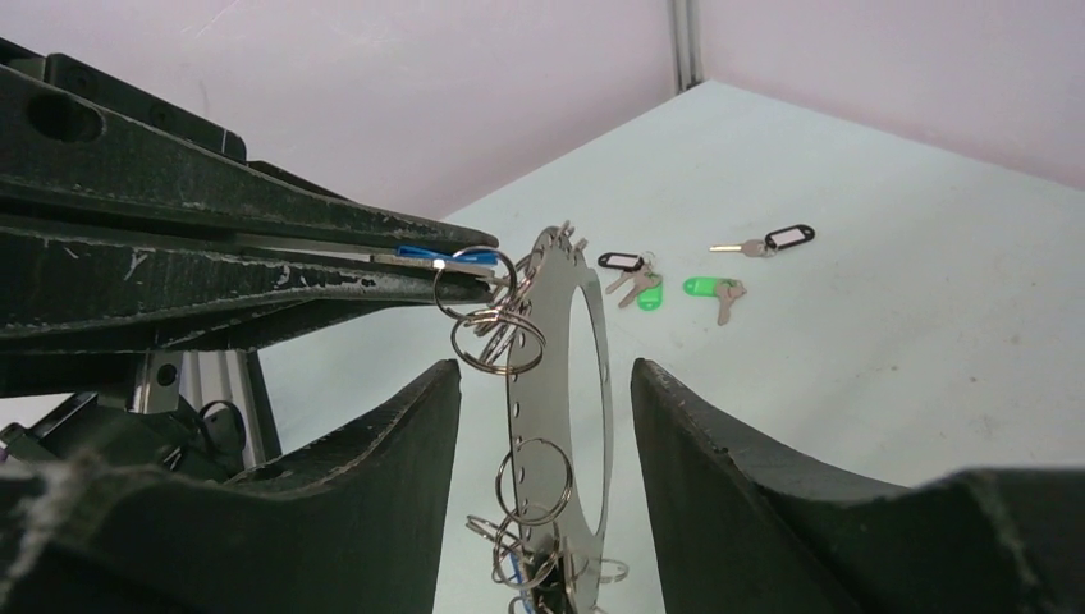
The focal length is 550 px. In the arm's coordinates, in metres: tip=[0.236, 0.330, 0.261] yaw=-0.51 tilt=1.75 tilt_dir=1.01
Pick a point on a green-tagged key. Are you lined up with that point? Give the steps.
Green-tagged key: at (649, 299)
Going straight down, the gripper lands at: (545, 372)
Offset right in the image ≈ 0.041 m
Offset up in the image ≈ 0.289 m
Image right, in the arm's axes = (cos(yaw), sin(yaw)) = (cos(-0.51), sin(-0.51)) = (0.873, -0.488)
Image up, in the arm's axes = (-sin(yaw), cos(yaw)) = (0.488, 0.873)
Move = offset right × image right + offset up × image up = 0.041 × (0.873, -0.488) + 0.289 × (0.488, 0.873) = (0.177, 0.232) m
Target = tip + move = (0.236, 0.330) + (0.177, 0.232) = (0.413, 0.562) m
Distance to move = √(0.177² + 0.232²) = 0.292 m
Lined up (within 0.02 m)? 0.292 ≥ 0.02, so no
